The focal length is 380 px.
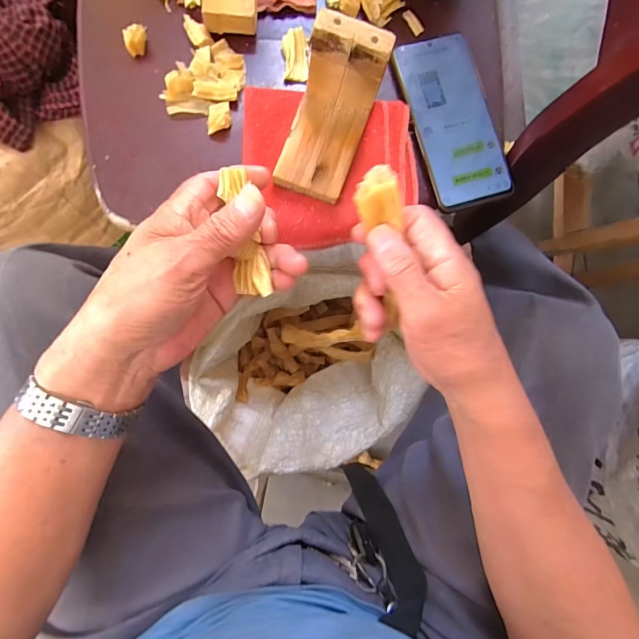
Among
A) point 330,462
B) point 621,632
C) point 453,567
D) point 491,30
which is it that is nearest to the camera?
point 621,632

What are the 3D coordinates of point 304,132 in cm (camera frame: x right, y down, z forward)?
(-1.3, -16.3, 33.1)

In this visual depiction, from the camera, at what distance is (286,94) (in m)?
0.345

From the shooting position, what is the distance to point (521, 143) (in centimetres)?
33.7

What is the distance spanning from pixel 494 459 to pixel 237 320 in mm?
334

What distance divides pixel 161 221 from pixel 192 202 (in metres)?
0.025

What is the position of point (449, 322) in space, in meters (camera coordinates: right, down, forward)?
(0.075, 0.002, 0.218)

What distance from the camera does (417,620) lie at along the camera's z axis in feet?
1.047

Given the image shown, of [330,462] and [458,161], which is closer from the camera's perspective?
[458,161]

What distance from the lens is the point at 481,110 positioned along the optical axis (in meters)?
0.358

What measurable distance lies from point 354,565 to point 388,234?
0.306m

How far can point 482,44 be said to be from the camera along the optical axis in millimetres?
377

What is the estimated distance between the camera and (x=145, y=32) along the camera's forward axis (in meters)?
0.345

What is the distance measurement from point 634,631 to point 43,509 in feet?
1.197

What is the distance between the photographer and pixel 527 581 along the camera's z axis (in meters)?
0.255

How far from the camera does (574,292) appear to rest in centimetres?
38.6

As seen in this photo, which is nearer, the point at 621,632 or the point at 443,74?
the point at 621,632

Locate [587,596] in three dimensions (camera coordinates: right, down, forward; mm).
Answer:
(167, 172, 236)

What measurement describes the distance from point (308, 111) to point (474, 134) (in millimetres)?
157

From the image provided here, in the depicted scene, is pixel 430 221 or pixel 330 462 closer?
pixel 430 221

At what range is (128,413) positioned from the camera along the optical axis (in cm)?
23.1

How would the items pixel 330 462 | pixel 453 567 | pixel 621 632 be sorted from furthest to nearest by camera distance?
pixel 330 462 > pixel 453 567 > pixel 621 632

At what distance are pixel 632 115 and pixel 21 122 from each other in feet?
2.170
